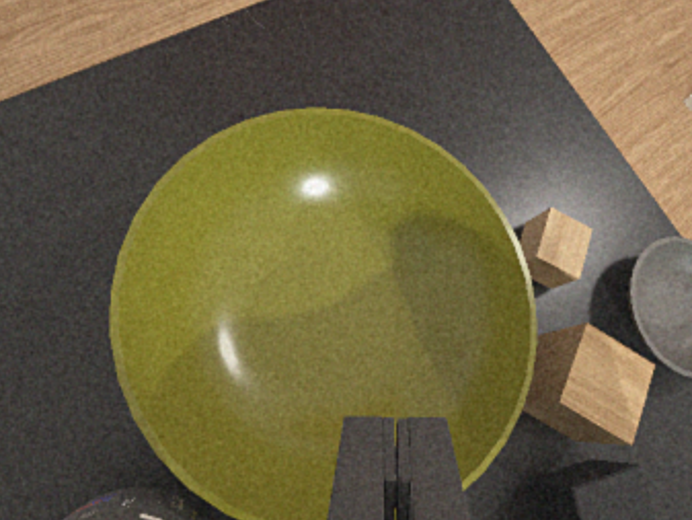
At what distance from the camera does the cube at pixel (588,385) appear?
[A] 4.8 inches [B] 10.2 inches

[B]

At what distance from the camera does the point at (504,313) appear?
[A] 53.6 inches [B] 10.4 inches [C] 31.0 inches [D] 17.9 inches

[B]

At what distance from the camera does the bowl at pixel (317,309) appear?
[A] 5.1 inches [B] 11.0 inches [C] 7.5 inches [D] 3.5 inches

[B]

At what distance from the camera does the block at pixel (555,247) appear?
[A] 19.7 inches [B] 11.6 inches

[B]

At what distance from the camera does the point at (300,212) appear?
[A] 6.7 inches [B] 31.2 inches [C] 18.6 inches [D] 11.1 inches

[D]

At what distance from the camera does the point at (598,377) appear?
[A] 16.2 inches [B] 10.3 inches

[B]

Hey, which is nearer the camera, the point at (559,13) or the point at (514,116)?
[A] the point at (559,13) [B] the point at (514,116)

[B]

